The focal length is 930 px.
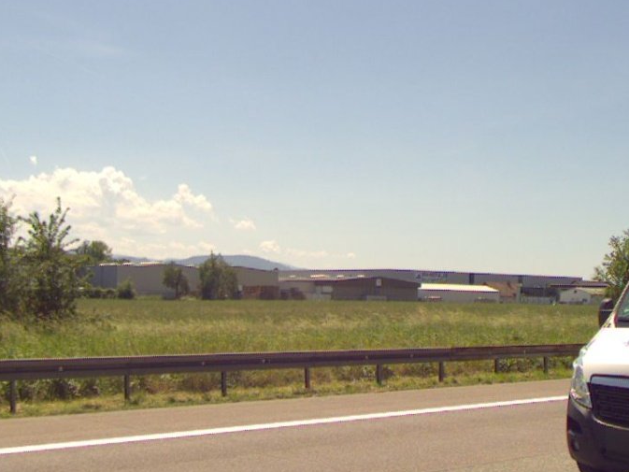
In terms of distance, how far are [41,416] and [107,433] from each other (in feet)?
6.72

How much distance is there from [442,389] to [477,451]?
25.8 feet

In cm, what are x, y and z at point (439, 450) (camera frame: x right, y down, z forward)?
(133, 221, 982)

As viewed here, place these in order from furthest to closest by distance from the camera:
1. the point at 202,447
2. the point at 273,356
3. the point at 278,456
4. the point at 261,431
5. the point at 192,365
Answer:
the point at 273,356 > the point at 192,365 > the point at 261,431 > the point at 202,447 > the point at 278,456

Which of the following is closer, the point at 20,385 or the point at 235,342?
the point at 20,385

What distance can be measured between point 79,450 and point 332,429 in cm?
329

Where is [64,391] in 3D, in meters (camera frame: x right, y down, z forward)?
(-4.39, 2.62, 16.01)

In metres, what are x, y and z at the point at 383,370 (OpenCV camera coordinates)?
(1.58, 2.99, 21.34)

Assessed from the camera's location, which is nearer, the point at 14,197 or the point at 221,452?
the point at 221,452

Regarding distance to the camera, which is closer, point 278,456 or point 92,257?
point 278,456

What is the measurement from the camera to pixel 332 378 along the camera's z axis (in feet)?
66.3

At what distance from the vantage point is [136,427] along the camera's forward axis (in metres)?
11.4

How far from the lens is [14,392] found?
1372 cm

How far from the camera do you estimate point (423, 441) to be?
10.5 meters

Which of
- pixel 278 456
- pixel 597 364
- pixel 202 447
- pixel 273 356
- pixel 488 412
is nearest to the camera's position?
pixel 597 364

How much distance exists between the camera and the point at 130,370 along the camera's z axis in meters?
14.6

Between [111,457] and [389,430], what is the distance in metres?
3.84

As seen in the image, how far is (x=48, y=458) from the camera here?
9056mm

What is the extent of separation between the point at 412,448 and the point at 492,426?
228 cm

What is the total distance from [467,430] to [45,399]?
7340 mm

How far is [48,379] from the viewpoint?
15908 mm

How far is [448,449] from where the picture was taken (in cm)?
999

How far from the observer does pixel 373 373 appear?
21062 millimetres
